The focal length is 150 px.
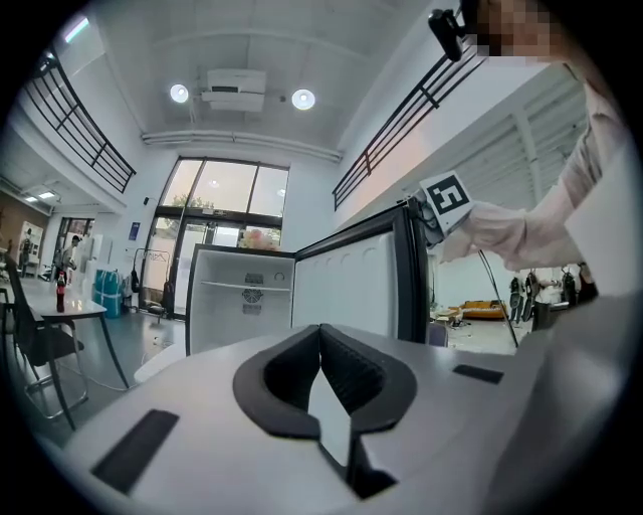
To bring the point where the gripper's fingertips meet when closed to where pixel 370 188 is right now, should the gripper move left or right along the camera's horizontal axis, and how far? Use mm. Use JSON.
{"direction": "right", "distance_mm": 838}

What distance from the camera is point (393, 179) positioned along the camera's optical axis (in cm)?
181.8

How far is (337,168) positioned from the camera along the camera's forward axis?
4415 mm

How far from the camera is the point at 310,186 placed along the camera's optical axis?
4.049m

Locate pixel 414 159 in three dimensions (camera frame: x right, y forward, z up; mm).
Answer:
(1132, 1471, 1096)

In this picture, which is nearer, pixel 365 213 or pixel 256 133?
pixel 365 213

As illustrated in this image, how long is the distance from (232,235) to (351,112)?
4.372 meters

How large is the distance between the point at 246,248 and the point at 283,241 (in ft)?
10.244

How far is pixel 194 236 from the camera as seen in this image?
3.108 meters

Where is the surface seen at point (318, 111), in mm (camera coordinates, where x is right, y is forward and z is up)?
(-12, 3413, 4002)

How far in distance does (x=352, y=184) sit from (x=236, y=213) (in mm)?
2902

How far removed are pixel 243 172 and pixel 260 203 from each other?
3.889ft

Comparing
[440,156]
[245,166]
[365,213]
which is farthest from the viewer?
[245,166]

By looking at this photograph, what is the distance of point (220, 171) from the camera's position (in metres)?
3.646

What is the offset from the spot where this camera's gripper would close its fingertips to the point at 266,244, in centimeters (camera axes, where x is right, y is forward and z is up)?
(-22.2, 48.7, 7.9)

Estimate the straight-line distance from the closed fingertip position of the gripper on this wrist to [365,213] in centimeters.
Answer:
270.3

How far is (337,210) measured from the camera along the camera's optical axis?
3703 millimetres

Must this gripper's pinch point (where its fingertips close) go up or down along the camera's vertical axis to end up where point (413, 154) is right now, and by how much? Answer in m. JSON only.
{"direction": "up", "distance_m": 1.240}

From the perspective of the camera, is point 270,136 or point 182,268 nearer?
point 182,268

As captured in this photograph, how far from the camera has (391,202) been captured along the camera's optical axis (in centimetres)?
215.9

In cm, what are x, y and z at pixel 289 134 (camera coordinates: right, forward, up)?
(-89.8, 390.1, 356.0)

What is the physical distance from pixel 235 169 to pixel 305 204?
239.9 cm

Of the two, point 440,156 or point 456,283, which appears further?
point 456,283

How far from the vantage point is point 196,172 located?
11.140 feet

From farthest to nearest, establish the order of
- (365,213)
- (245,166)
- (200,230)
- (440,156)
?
(245,166) → (200,230) → (365,213) → (440,156)

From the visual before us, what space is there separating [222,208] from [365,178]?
3.503 m

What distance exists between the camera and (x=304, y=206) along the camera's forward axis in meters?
3.872
